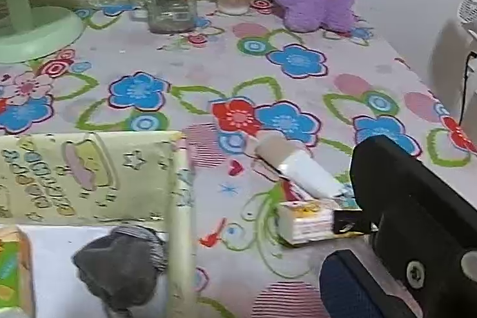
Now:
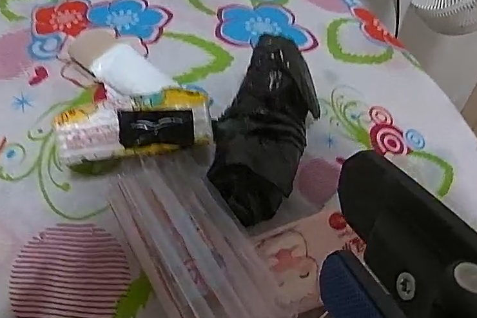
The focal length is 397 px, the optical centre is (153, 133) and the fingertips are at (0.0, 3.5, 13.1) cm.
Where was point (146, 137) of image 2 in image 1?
[347, 228]
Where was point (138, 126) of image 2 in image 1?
[343, 221]
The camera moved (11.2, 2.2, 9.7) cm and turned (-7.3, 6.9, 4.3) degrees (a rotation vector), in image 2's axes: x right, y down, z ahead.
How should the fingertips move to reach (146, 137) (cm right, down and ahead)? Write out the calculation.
In image 1: (347, 228)
Lens distortion: too large to triangulate
Estimated depth ≈ 17.7 cm
Right of the camera = (x − centre x) × depth ÷ focal length = (146 − 153) × 17.7 ÷ 397 = -0.3 cm
Down from the camera = (y − centre y) × depth ÷ focal length = (137 − 133) × 17.7 ÷ 397 = 0.2 cm
From the fingertips = (right, down, depth) − fingertips = (-0.3, 0.2, 17.7) − (0.0, 3.5, 13.1) = (-0.3, -3.3, 4.6) cm
Between the fingers? no
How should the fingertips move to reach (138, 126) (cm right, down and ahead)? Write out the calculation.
In image 1: (343, 221)
Lens distortion: too large to triangulate
Estimated depth ≈ 17.6 cm
Right of the camera = (x − centre x) × depth ÷ focal length = (138 − 153) × 17.6 ÷ 397 = -0.7 cm
Down from the camera = (y − centre y) × depth ÷ focal length = (126 − 133) × 17.6 ÷ 397 = -0.3 cm
From the fingertips = (right, down, depth) − fingertips = (-0.7, -0.3, 17.6) − (0.0, 3.5, 13.1) = (-0.7, -3.8, 4.5) cm
Between the fingers? no
